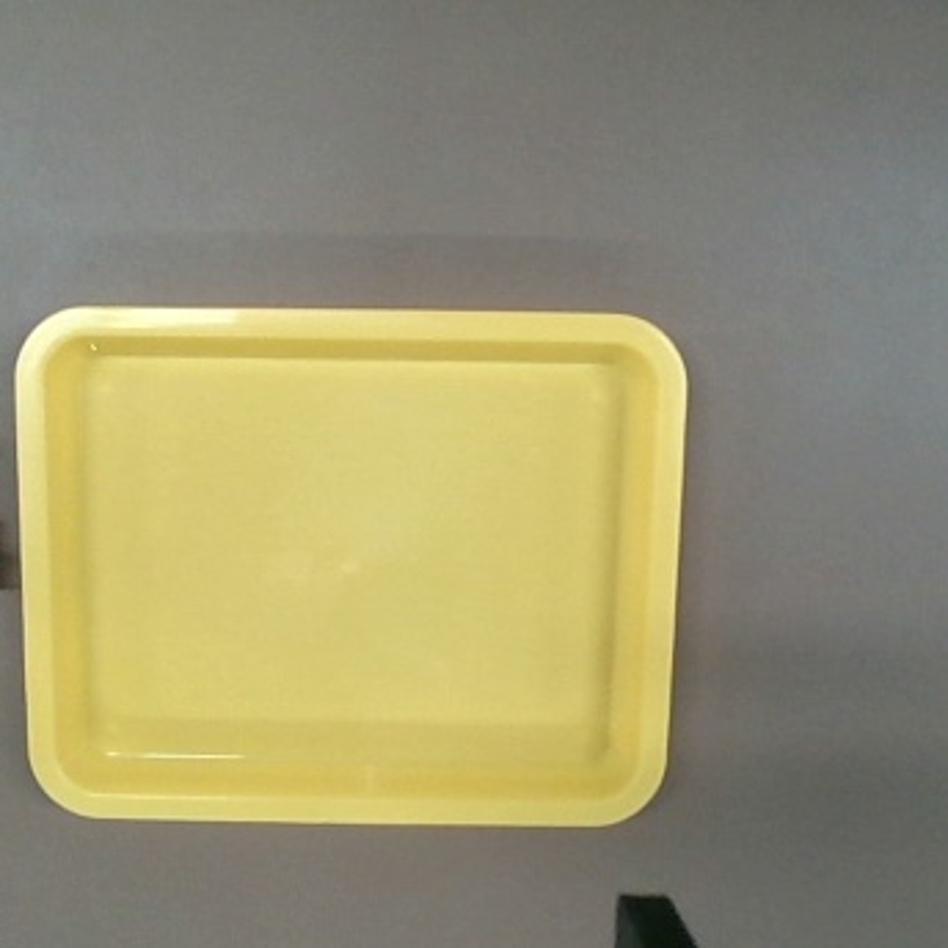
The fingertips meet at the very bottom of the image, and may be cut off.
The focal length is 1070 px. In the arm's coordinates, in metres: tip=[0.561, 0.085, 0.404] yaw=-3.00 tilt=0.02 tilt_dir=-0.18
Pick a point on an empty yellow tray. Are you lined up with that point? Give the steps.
Empty yellow tray: pixel (351, 558)
Going straight down, the gripper lands at: (373, 562)
Error right in the image ≈ -0.012 m
Error up in the image ≈ 0.002 m
Image right, in the arm's axes = (cos(yaw), sin(yaw)) = (cos(-3.00), sin(-3.00)) = (-0.990, -0.141)
Image up, in the arm's axes = (-sin(yaw), cos(yaw)) = (0.141, -0.990)
Move = error right * image right + error up * image up = -0.012 * (-0.990, -0.141) + 0.002 * (0.141, -0.990) = (0.012, 0.000) m
Target = tip + move = (0.561, 0.085) + (0.012, 0.000) = (0.573, 0.085) m
Length of the move = sqrt(0.012^2 + 0.000^2) = 0.012 m
Lined up (within 0.02 m)? 0.012 < 0.02, so yes
